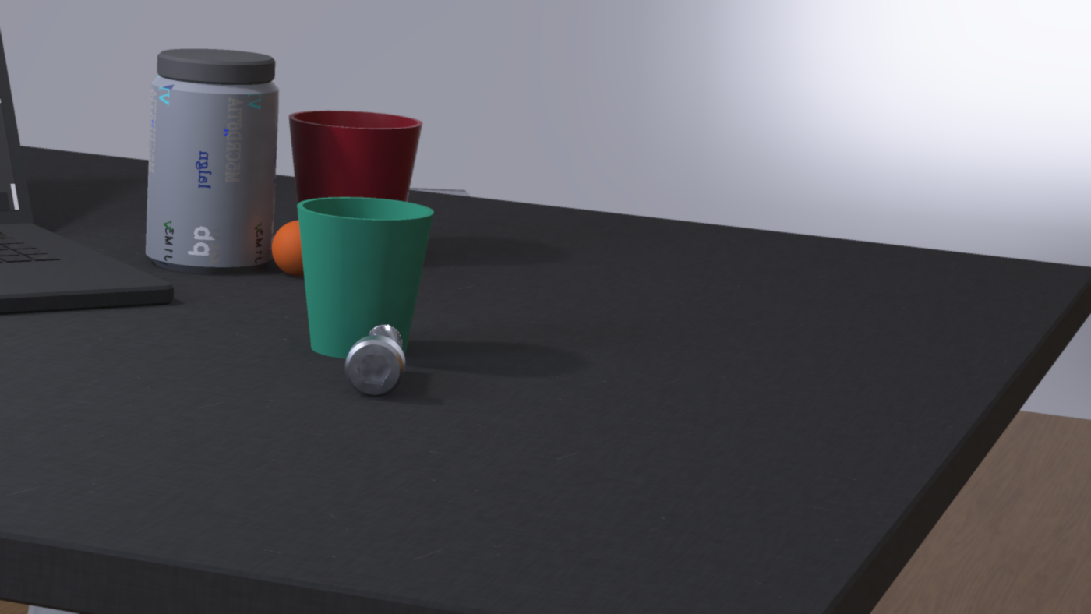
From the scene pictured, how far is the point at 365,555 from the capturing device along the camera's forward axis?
3.628 feet

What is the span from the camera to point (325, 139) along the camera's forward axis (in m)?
1.73

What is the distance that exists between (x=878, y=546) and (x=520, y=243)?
0.75 meters

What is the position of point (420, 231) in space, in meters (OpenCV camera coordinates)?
(-0.069, -0.042, 1.469)

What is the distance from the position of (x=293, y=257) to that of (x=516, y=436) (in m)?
0.41

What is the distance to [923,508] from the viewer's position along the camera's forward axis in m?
1.27

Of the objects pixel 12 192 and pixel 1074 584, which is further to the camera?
pixel 1074 584

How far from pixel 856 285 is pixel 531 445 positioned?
54.5cm

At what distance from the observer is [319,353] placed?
4.873 feet

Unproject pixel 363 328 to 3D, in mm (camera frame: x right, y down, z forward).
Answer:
(-101, 12, 1469)

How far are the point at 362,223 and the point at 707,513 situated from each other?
1.084 feet

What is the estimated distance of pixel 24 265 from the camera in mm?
1623

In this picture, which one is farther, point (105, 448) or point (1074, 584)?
point (1074, 584)

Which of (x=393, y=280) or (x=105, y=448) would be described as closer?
(x=105, y=448)

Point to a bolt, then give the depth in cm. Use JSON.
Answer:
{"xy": [376, 362], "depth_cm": 139.0}

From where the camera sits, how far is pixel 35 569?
1103 millimetres

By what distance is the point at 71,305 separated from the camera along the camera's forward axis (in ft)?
5.10

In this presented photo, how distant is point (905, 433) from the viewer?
138.3 cm
